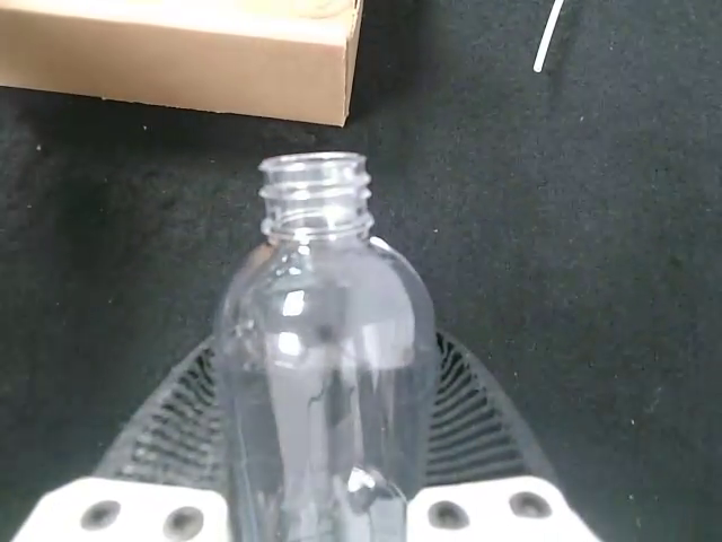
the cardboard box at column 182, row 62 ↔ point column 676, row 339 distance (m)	0.206
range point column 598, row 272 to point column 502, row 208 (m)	0.043
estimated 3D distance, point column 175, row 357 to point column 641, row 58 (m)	0.223
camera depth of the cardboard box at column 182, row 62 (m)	0.182
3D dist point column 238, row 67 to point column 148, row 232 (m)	0.071
